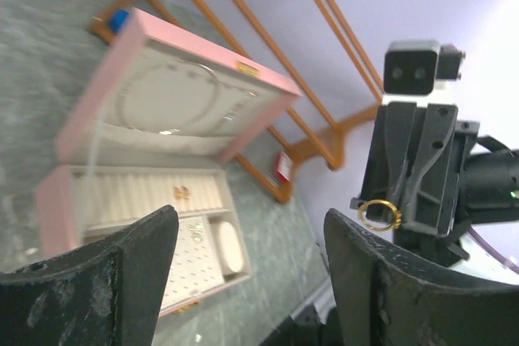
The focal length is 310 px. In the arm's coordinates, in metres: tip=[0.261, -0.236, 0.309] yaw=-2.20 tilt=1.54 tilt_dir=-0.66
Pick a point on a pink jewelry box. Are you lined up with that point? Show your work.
Pink jewelry box: at (179, 102)
Spot straight below the gripper: (25, 306)
Gap right in the picture ≈ 0.014 m
Gap up in the picture ≈ 0.183 m
Picture right, in the arm's axes = (cos(yaw), sin(yaw)) = (cos(-2.20), sin(-2.20)) = (-0.589, -0.808)
Picture up, in the arm's axes = (-sin(yaw), cos(yaw)) = (0.808, -0.589)
Move = gap right × picture right + gap up × picture up = 0.014 × (-0.589, -0.808) + 0.183 × (0.808, -0.589) = (0.140, -0.119) m
Goal = tip + move = (0.261, -0.236) + (0.140, -0.119) = (0.401, -0.355) m
Distance to move = √(0.140² + (-0.119)²) = 0.184 m
Lined up (within 0.02 m)? 0.184 ≥ 0.02, so no
